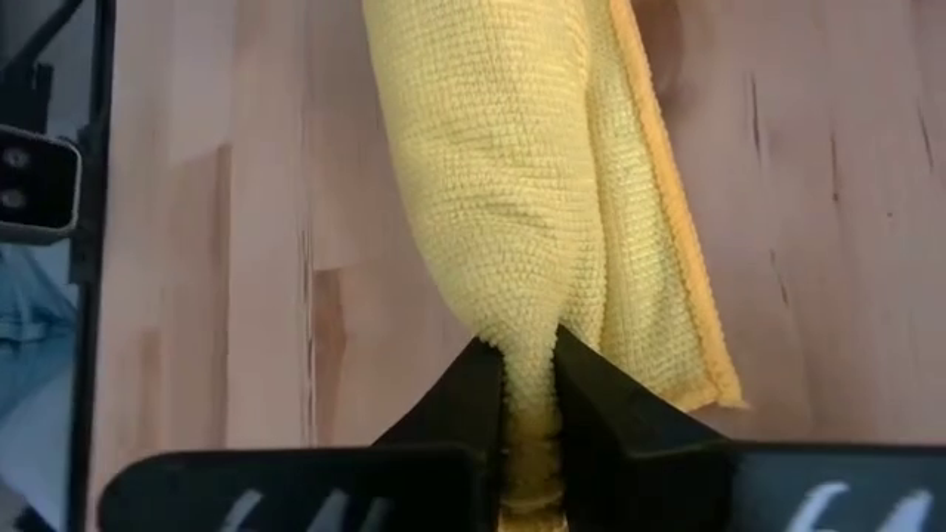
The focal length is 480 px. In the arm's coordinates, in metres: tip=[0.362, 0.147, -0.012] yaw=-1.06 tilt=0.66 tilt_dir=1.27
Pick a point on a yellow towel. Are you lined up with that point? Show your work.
Yellow towel: at (540, 179)
Where the gripper would land if lowered vertically: (522, 349)
Error right in the picture ≈ 0.008 m
Error up in the picture ≈ 0.037 m
Picture right, in the arm's axes = (cos(yaw), sin(yaw)) = (cos(-1.06), sin(-1.06)) = (0.489, -0.872)
Picture up, in the arm's axes = (-sin(yaw), cos(yaw)) = (0.872, 0.489)
Move = error right × picture right + error up × picture up = 0.008 × (0.489, -0.872) + 0.037 × (0.872, 0.489) = (0.036, 0.011) m
Target = tip + move = (0.362, 0.147) + (0.036, 0.011) = (0.398, 0.158) m
Length of the move = √(0.036² + 0.011²) = 0.038 m
Lined up (within 0.02 m)? 0.038 ≥ 0.02, so no
